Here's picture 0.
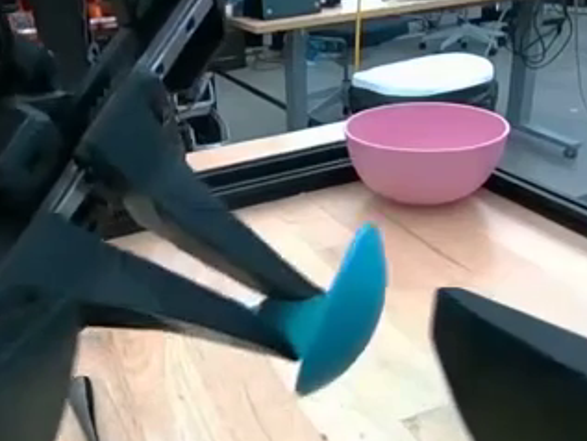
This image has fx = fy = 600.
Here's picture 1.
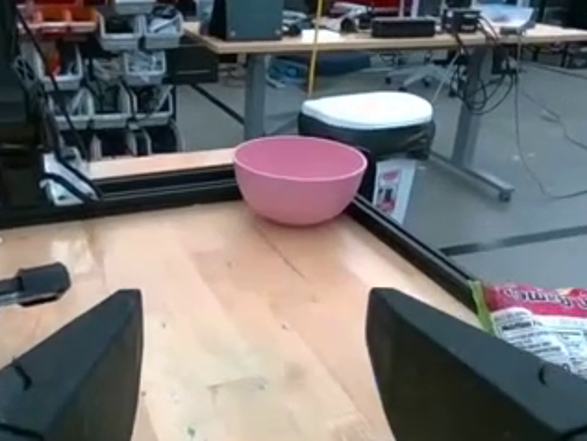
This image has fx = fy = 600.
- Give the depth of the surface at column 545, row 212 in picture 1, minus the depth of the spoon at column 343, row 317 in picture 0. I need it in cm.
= 279.8
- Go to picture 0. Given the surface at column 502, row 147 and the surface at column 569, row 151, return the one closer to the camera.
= surface at column 502, row 147
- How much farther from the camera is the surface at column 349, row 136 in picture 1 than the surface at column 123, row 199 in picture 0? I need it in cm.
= 180.9
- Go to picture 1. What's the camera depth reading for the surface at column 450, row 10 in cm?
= 286.5
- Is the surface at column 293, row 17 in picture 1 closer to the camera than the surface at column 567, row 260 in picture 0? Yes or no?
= no
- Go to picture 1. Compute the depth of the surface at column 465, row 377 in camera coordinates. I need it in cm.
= 7.9
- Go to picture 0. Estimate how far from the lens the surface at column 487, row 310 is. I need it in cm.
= 9.9
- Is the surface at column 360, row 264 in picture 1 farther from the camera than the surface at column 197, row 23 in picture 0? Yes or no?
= yes
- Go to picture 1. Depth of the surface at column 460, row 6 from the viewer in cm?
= 315.7
